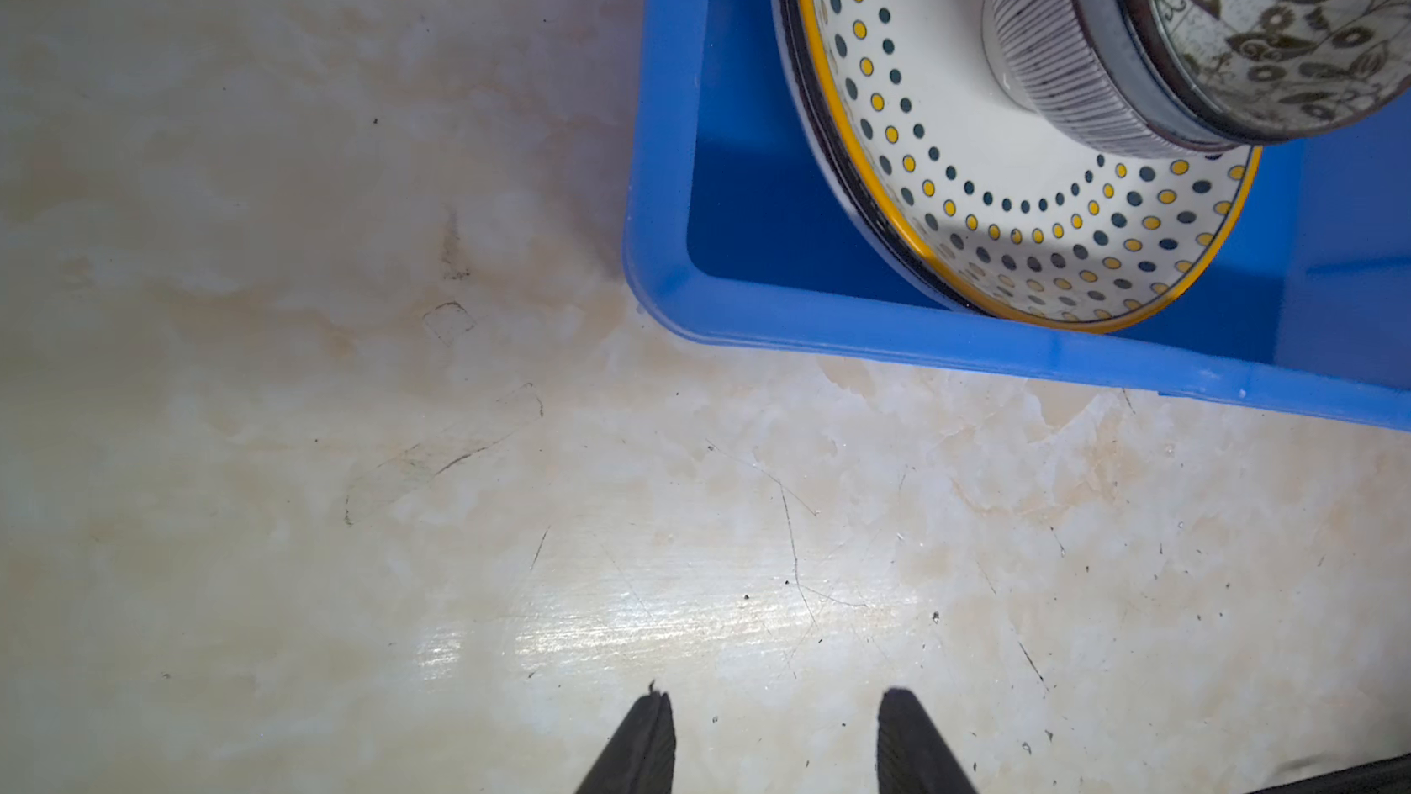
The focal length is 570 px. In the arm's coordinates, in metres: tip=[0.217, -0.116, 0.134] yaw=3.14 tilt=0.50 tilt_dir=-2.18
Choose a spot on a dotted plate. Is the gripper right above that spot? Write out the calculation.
Dotted plate: pixel (1066, 236)
Where the gripper would land: (660, 533)
Error right in the picture ≈ 0.153 m
Error up in the picture ≈ 0.105 m
Picture right, in the arm's axes = (cos(yaw), sin(yaw)) = (cos(3.14), sin(3.14)) = (-1.000, 0.002)
Picture up, in the arm's axes = (-sin(yaw), cos(yaw)) = (-0.002, -1.000)
Move = error right × picture right + error up × picture up = 0.153 × (-1.000, 0.002) + 0.105 × (-0.002, -1.000) = (-0.153, -0.105) m
Target = tip + move = (0.217, -0.116) + (-0.153, -0.105) = (0.064, -0.221) m
Length of the move = √((-0.153)² + (-0.105)²) = 0.186 m
Lined up (within 0.02 m)? 0.186 ≥ 0.02, so no
